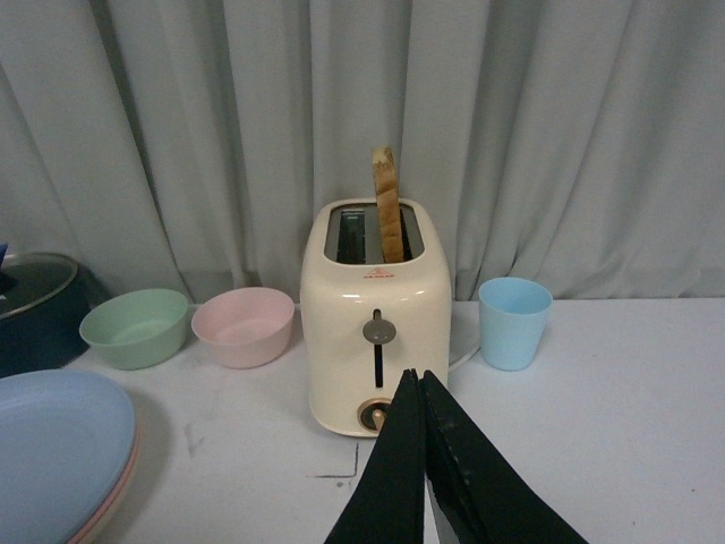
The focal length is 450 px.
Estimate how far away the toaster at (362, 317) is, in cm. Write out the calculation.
Actual size ≈ 12.2 cm
Endpoints: (301, 317), (450, 317)
Size in pixels = 450 - 301 = 149 px
Distance from the camera = focal length · actual size / size in pixels = 450 · 12.2 / 149 = 36.8 cm
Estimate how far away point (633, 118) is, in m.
0.475
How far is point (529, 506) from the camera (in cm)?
6.2
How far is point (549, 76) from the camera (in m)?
0.441
